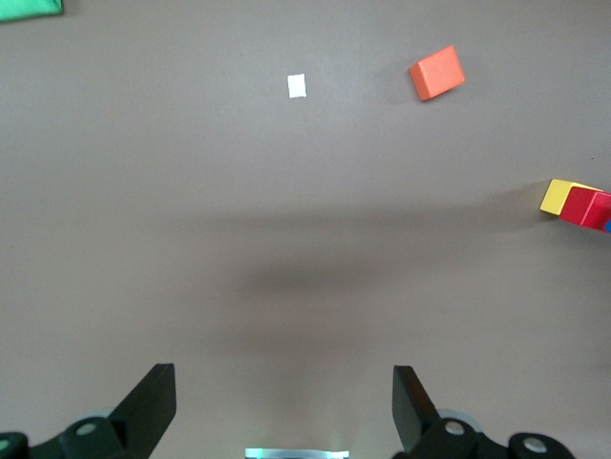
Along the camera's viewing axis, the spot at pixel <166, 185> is 572 mm out.
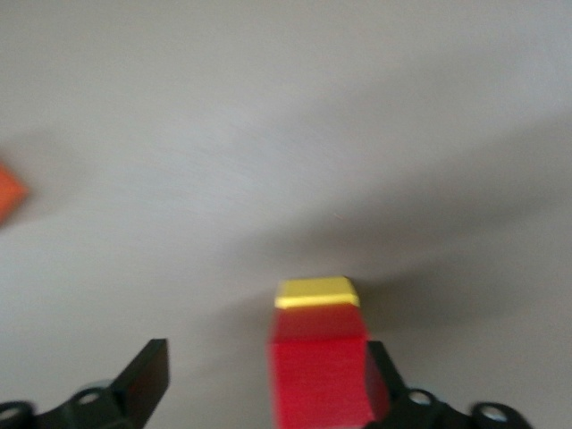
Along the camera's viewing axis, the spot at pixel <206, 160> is 259 mm out.
